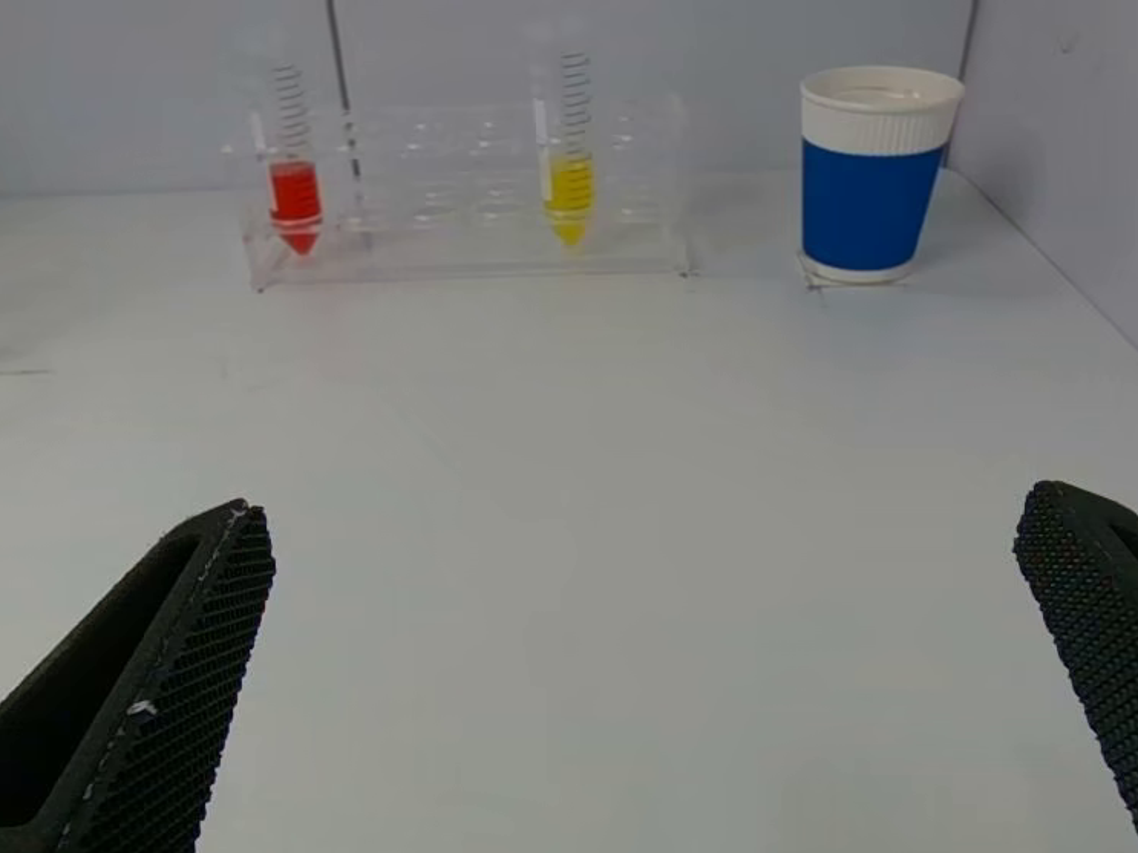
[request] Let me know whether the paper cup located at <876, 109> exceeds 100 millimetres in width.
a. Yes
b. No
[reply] b
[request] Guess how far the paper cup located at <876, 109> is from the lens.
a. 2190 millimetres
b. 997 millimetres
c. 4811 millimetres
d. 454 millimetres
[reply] d
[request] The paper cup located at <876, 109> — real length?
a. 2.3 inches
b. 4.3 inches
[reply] b
